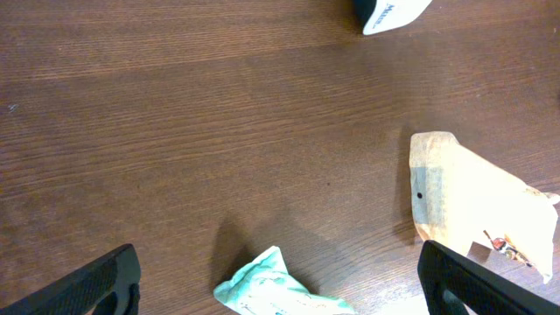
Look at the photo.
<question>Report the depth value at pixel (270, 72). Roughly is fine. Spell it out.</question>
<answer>thirty-three centimetres</answer>
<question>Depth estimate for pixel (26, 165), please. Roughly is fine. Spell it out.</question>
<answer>twenty-six centimetres</answer>
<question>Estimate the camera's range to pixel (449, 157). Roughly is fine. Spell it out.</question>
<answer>thirty-four centimetres</answer>
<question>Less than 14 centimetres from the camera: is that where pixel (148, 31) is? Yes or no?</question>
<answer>no</answer>
